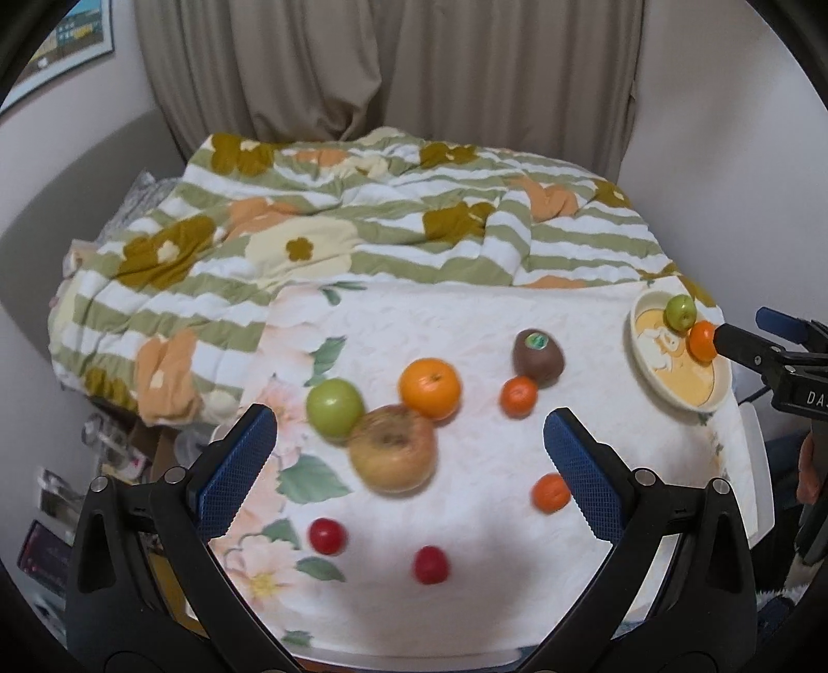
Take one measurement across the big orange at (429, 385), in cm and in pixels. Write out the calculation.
True size ≈ 5.6 cm
Endpoints: (402, 372), (459, 400)
Apparent size = √((459 − 402)² + (400 − 372)²) = 64 px
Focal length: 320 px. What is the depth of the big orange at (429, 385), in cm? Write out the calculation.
Depth = focal length × true size / apparent size = 320 × 5.6 / 64 = 28.0 cm
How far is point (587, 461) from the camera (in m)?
0.07
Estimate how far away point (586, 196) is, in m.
0.91
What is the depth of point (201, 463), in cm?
6.7
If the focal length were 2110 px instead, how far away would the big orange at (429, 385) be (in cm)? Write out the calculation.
Depth = focal length × true size / apparent size = 2110 × 5.6 / 64 = 184.6 cm
